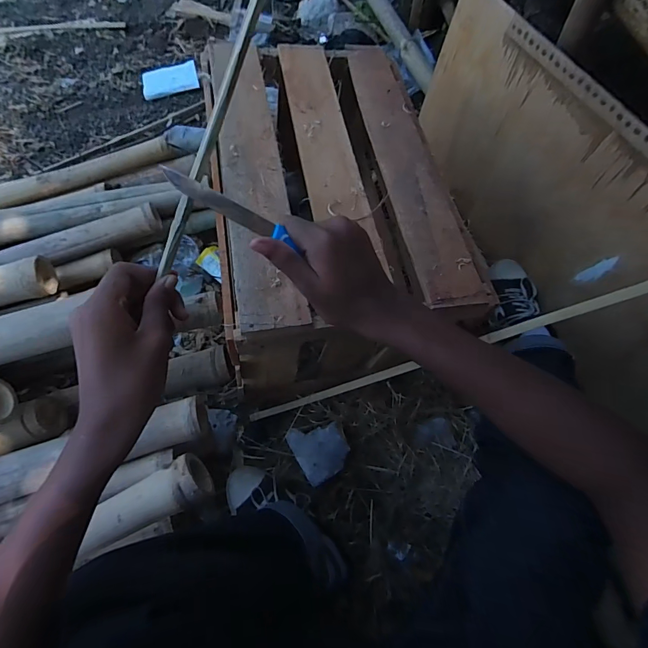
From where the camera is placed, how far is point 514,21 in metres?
0.68

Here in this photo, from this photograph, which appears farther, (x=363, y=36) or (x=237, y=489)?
(x=363, y=36)

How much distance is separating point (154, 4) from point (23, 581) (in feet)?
5.95

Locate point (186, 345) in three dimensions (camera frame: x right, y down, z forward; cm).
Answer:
(-32.3, 5.1, 89.8)

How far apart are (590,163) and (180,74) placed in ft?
4.02

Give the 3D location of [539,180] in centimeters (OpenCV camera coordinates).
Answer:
(40.0, -26.5, 70.7)

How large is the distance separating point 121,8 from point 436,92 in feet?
4.16

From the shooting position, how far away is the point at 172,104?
120.7 cm

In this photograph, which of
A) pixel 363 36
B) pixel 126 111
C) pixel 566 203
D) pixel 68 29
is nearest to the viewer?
pixel 566 203

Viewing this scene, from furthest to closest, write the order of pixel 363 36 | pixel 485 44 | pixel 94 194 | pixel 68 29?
pixel 68 29 → pixel 363 36 → pixel 94 194 → pixel 485 44

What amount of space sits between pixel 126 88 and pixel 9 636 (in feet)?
4.82

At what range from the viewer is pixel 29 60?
1314 millimetres

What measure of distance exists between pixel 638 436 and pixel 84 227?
3.343ft

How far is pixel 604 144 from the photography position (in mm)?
581

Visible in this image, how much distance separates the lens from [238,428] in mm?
792

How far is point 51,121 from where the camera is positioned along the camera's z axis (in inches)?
47.10

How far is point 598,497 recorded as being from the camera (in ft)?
1.00

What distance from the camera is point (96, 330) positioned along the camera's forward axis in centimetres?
26.0

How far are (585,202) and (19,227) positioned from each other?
1.16 metres

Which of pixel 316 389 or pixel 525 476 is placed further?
pixel 316 389

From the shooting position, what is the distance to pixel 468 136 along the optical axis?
33.28 inches

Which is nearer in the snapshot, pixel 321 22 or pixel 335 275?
pixel 335 275

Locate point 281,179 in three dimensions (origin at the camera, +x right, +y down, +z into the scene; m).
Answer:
(-0.062, -0.211, 0.558)
